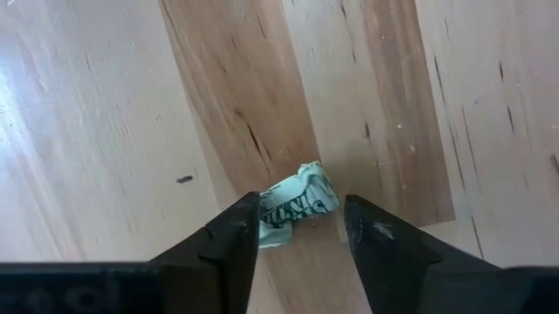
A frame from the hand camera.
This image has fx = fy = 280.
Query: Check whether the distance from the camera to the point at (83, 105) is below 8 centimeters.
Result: no
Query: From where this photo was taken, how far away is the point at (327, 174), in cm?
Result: Looks like 10.7 centimeters.
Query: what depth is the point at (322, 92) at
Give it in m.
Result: It's 0.103 meters away.
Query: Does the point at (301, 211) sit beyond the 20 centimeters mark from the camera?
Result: no
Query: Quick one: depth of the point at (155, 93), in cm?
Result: 10.9 centimeters from the camera.
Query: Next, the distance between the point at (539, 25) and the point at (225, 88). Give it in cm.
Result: approx 10.9 centimeters
